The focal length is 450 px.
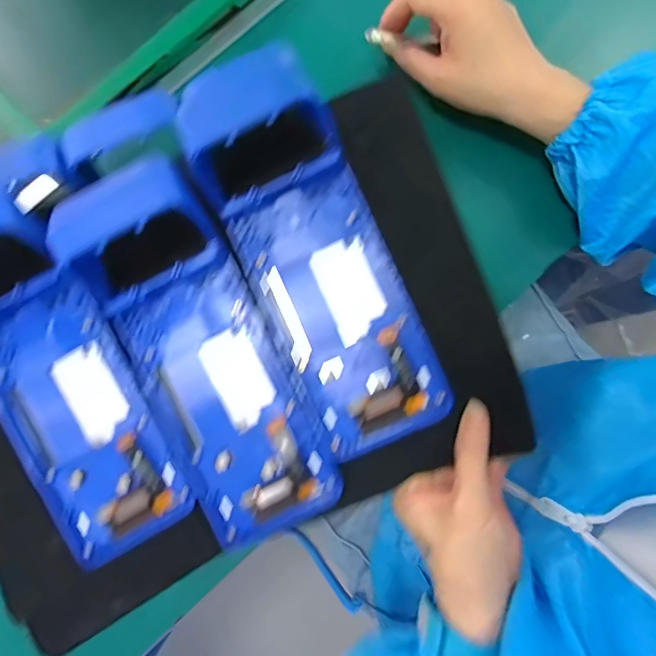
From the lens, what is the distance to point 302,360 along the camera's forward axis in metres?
0.275

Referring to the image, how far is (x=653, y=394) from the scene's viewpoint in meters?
0.246

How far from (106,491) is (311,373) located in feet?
0.473

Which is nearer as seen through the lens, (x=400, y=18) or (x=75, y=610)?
(x=75, y=610)

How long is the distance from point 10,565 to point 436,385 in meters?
0.292

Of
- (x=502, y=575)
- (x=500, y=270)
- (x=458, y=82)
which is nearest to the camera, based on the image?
(x=502, y=575)

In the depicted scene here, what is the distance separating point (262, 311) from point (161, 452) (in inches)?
4.16

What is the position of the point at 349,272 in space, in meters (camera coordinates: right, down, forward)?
(0.013, -0.034, 0.275)

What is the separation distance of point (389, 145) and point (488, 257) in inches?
5.67

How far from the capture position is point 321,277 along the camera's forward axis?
277 mm

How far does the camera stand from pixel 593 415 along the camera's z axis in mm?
278

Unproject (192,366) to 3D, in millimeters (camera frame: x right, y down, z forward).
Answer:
(-85, 24, 281)

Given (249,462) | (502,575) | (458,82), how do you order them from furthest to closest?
(458,82)
(249,462)
(502,575)

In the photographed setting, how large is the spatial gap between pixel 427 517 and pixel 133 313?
216 millimetres

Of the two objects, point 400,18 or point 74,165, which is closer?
point 74,165

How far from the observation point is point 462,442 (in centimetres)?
26.6

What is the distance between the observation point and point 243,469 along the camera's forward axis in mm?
273

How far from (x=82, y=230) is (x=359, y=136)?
17.2 centimetres

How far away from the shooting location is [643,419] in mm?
247

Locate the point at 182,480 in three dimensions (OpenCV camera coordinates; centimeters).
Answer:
(-8.9, 9.3, 27.4)

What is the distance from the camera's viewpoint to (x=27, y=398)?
0.927ft

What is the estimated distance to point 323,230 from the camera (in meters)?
0.277

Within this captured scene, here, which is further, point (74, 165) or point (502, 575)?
point (74, 165)
